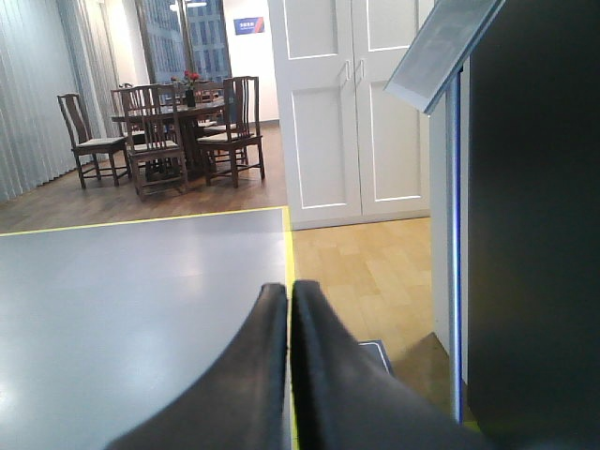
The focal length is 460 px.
[request] In the actual world, the dark fridge seen at (530, 226) is how far from the point at (358, 148)? Use a full sentence.
[reply] Between the dark fridge seen at (530, 226) and the point at (358, 148), the distance is 2.06 metres.
[request] From the camera, how far is the point at (225, 204)? Use a full sentence.
[reply] The depth of the point at (225, 204) is 3.77 metres.
[request] Looking at this photo, what's the depth of the dark fridge seen at (530, 226)? Use a full sentence.
[reply] The estimated depth of the dark fridge seen at (530, 226) from the camera is 0.90 metres.
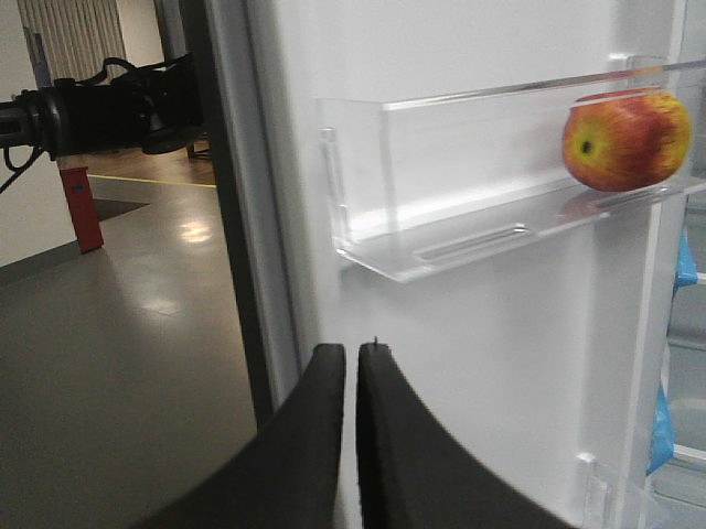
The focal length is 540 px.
[request] In the actual world, the point at (79, 382) is how far from the point at (320, 287)? Use a full sentence.
[reply] Between the point at (79, 382) and the point at (320, 287), the distance is 2.28 metres.
[request] From the camera, how far is the point at (320, 287)? Use a full sentence.
[reply] The depth of the point at (320, 287) is 0.27 metres.
[request] Looking at this photo, what's the depth of the point at (649, 166)? Use a full sentence.
[reply] The estimated depth of the point at (649, 166) from the camera is 0.35 metres.
